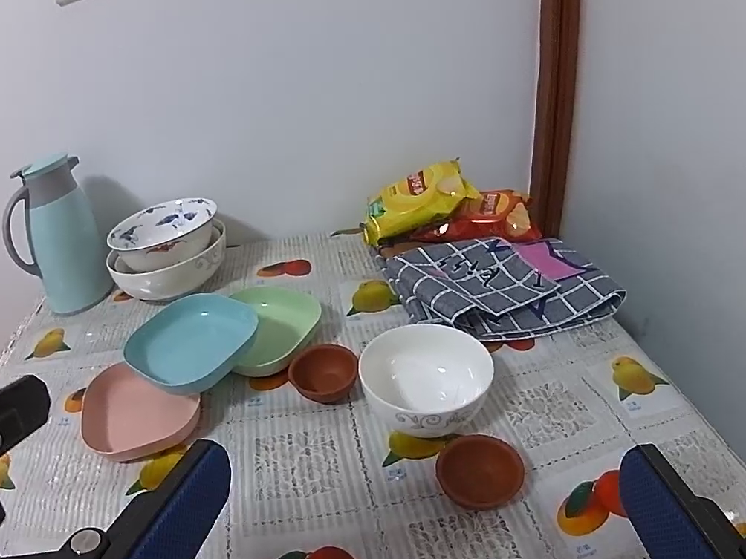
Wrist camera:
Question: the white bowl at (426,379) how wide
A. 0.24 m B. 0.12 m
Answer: B

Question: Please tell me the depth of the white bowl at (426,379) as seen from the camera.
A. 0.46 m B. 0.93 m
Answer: A

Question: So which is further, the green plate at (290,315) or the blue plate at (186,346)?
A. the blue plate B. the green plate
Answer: B

